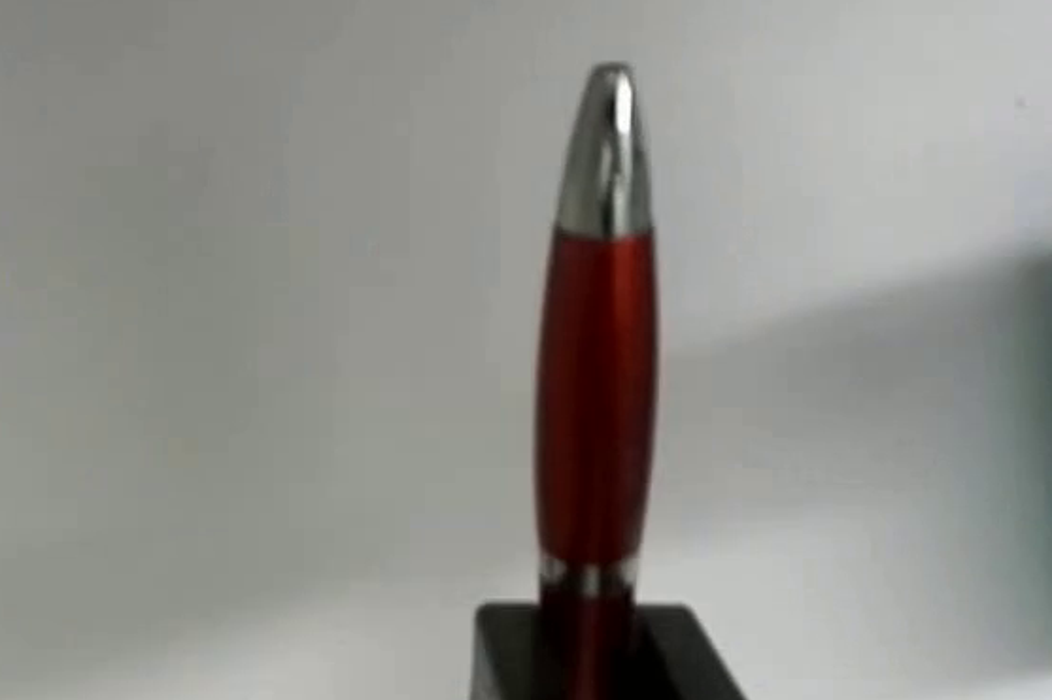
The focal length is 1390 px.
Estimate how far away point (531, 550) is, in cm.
22.3
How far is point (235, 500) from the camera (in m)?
0.22
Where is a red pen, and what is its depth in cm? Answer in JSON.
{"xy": [599, 266], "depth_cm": 14.2}
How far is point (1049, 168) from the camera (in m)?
0.19
